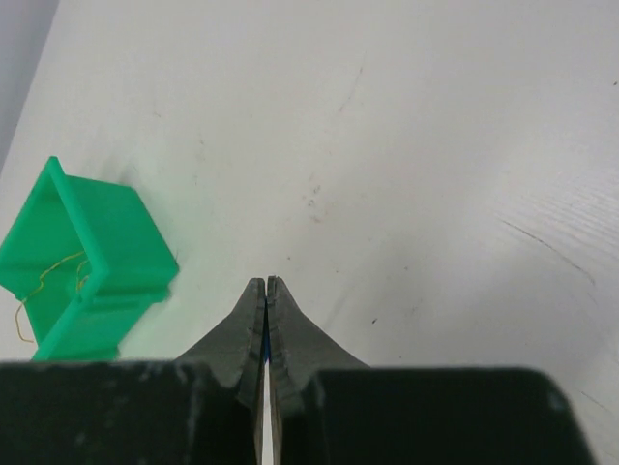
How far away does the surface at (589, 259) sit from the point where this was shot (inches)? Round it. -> 8 in
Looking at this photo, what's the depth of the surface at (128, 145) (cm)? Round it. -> 39 cm
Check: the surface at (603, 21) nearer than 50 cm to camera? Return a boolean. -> true
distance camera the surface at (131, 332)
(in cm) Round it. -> 36 cm
